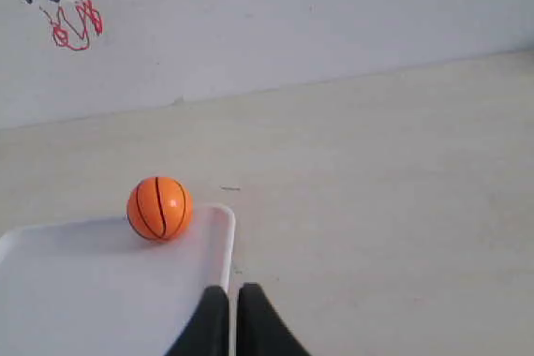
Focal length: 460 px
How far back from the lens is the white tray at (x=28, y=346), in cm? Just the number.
36.5
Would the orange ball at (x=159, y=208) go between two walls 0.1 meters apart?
yes
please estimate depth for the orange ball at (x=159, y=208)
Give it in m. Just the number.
0.396
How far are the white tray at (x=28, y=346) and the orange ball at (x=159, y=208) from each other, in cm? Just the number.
14.8
